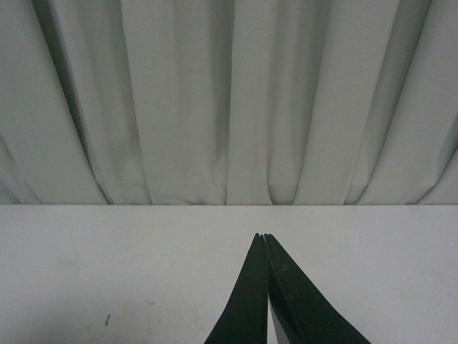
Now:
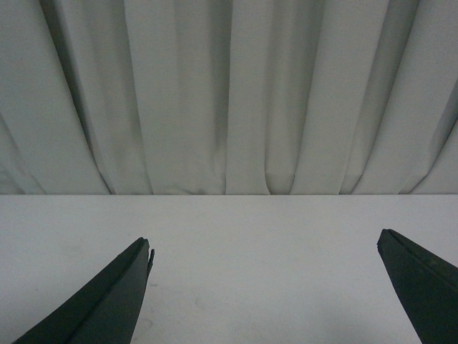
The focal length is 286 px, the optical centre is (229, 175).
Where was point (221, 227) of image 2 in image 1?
[222, 239]
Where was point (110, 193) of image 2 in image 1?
[108, 203]
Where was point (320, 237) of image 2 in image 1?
[325, 250]
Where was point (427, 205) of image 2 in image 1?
[435, 216]
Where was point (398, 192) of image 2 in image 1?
[405, 202]
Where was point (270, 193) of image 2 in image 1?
[273, 203]
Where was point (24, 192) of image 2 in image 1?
[20, 202]
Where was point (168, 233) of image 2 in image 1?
[167, 246]
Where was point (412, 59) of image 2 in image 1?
[422, 66]
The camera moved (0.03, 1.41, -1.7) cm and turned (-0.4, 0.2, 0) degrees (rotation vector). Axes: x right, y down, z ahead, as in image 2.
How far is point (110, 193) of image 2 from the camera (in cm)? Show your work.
Same point in image 1: (108, 203)
Lens distortion: small
Corrected for the turn = (108, 203) rotated by (0.4, -0.2, 0) degrees = (107, 201)
Shift in y = 201 − 193 = 8 px, too small to triangulate
Depth ≈ 57.3 cm
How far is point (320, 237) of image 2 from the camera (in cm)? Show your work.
Same point in image 1: (325, 250)
Lens distortion: small
Corrected for the turn = (325, 250) rotated by (0.4, -0.2, 0) degrees = (324, 248)
Shift in y = 248 − 237 = 11 px
Pixels from centre = 248 − 175 = 73 px
Depth = (focal length × move down − pixels from centre × move ahead) / shift = (286 × 1.41 − 73 × (-1.7)) / 11 = (403.26 − (-124.1)) / 11 = 527.36 / 11 = 47.9 cm
